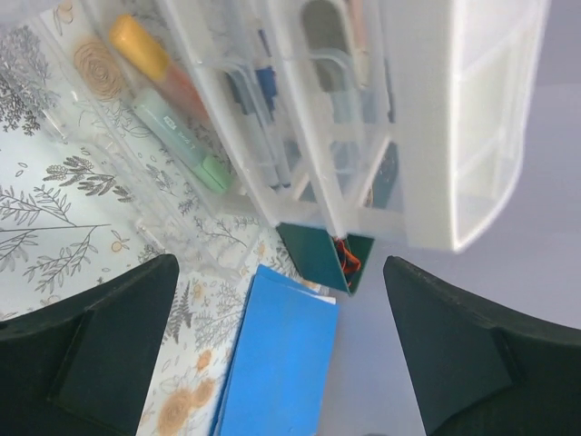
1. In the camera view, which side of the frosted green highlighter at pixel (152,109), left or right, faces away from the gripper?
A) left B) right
A) left
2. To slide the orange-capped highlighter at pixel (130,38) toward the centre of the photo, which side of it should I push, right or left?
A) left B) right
A) left
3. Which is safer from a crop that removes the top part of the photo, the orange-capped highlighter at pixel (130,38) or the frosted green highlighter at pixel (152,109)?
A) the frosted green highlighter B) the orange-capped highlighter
A) the frosted green highlighter
